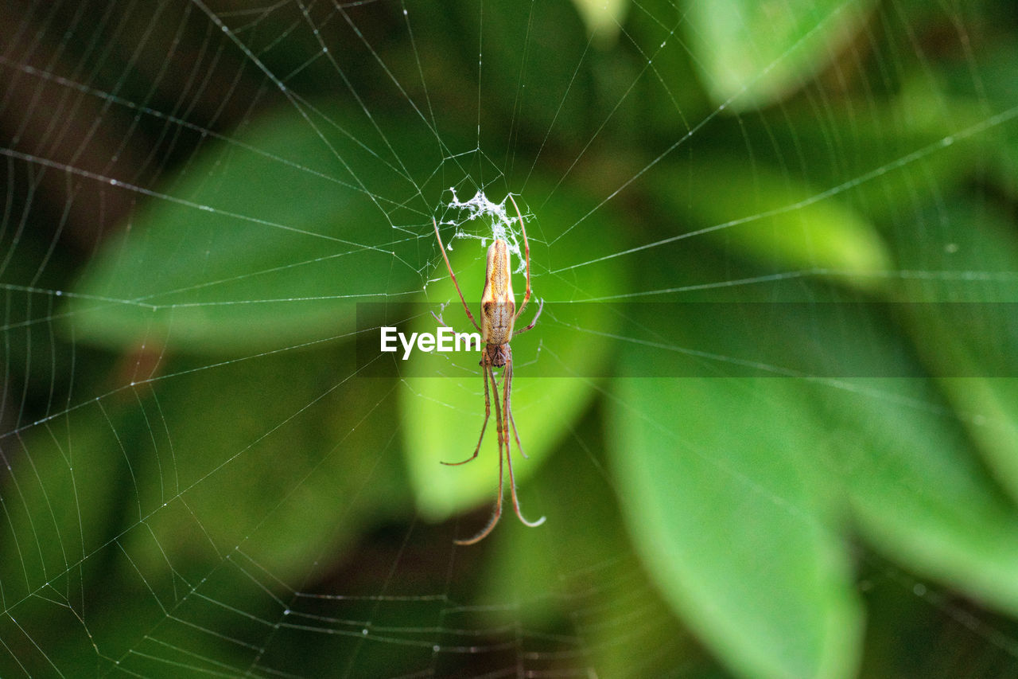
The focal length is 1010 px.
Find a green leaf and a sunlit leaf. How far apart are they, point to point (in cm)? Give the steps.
Green leaf: at (253, 246), depth: about 13.2 cm
Sunlit leaf: at (775, 220), depth: about 13.4 cm
Gap across the image: about 6.9 cm
Depth gap = 13.4 - 13.2 = 0.2 cm
Straight-line distance = sqrt(gap across the image^2 + depth gap^2) = sqrt(6.9^2 + 0.2^2) = 6.9 cm
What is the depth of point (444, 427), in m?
0.127
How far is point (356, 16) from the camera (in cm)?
14.8
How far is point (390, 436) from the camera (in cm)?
15.2
